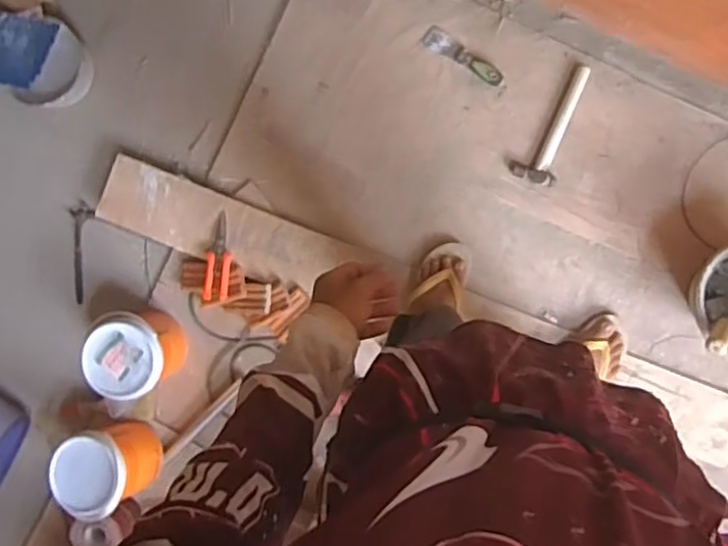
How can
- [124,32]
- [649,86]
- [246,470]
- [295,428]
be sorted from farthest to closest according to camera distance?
[124,32]
[649,86]
[295,428]
[246,470]

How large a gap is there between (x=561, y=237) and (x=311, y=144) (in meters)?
0.56

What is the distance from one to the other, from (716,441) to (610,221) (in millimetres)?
498

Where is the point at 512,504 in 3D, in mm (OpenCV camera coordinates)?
(73, 115, 331)

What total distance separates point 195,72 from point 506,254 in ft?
2.54

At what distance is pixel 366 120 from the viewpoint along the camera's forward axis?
140.4cm

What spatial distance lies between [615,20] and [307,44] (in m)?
0.62

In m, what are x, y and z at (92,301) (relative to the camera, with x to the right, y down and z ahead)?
(-0.605, 0.063, 1.499)

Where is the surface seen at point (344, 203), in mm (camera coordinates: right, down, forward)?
(-41, -149, 1413)

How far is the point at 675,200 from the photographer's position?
1.32m

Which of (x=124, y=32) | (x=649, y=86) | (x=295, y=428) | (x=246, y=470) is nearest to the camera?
(x=246, y=470)

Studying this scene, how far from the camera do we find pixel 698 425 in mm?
1352

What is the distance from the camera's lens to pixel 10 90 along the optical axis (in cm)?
141.4

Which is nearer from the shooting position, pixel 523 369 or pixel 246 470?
pixel 246 470

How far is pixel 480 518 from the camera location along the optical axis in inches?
12.34

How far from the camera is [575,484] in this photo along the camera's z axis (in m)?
0.37

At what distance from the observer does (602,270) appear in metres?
1.35

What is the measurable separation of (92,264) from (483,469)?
1316mm

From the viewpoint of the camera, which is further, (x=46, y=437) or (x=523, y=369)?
(x=46, y=437)

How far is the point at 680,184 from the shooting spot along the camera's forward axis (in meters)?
1.32

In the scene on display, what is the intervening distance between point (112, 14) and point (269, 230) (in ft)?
1.95

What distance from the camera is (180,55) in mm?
1437

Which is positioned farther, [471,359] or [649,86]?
[649,86]
